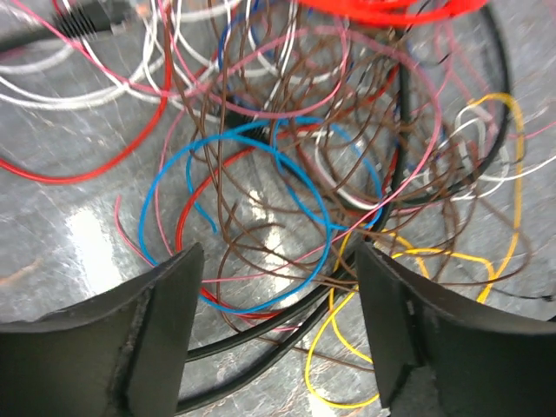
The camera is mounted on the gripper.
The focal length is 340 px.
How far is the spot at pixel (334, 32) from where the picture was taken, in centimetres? 21.4cm
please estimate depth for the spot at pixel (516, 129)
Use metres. 0.277m
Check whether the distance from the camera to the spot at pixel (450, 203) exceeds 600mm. No
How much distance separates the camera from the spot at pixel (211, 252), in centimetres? 19.9cm
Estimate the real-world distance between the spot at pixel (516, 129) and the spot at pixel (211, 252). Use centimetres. 26.3cm
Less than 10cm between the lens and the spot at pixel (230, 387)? No
